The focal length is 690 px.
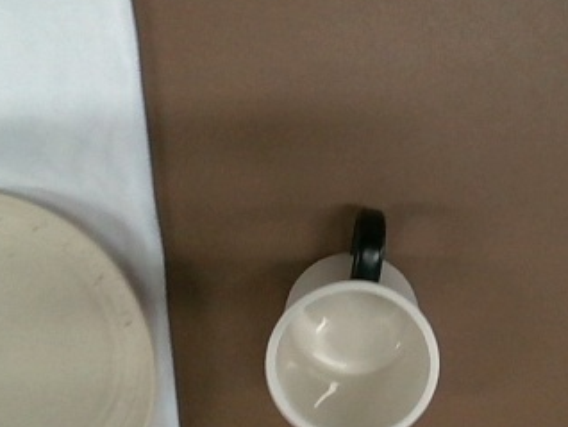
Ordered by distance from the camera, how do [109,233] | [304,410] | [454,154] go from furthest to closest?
[109,233]
[454,154]
[304,410]

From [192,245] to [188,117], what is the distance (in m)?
0.084

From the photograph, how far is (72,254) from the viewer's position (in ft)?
1.518

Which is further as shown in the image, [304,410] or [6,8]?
[6,8]

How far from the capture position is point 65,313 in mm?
472

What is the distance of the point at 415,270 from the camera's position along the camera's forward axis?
1.486 ft

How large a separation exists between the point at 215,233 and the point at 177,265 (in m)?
0.034

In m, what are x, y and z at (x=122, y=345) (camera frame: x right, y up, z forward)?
(-0.106, -0.087, 0.470)

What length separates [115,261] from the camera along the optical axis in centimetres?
46.6

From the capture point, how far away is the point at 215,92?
444 millimetres

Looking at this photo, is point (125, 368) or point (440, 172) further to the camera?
point (125, 368)

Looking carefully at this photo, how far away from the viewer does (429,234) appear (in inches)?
17.61

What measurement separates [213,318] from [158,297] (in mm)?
39

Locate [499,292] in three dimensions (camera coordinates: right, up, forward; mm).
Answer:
(143, -52, 450)

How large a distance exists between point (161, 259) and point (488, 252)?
0.706ft

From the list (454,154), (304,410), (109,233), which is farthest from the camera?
(109,233)

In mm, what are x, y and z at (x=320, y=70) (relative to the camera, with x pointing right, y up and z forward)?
(24, 90, 434)

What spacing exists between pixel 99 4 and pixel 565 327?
0.367 m

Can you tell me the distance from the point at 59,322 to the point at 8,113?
140 millimetres

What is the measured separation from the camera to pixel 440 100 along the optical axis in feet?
1.410

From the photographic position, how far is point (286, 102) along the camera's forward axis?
0.440 m

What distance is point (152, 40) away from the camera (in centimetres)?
44.2
